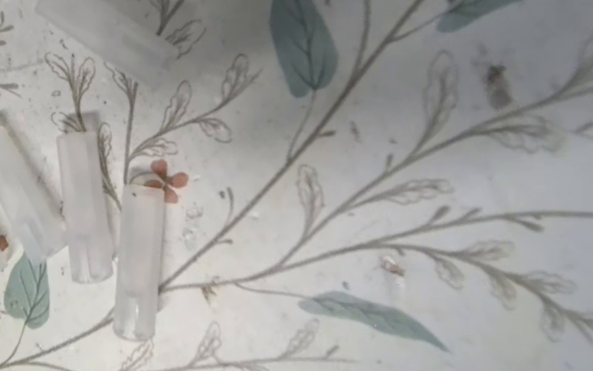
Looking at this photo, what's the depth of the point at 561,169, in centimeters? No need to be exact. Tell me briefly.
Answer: Around 14 cm.
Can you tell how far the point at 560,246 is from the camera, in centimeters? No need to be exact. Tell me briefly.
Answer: 15 cm from the camera.
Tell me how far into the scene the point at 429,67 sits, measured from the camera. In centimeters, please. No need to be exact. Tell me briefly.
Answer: Around 13 cm.
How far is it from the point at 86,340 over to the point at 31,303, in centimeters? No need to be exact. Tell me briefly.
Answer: That's roughly 2 cm.
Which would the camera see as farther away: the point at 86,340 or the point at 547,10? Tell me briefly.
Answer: The more distant is the point at 86,340.
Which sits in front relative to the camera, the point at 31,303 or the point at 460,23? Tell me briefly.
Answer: Closer: the point at 460,23
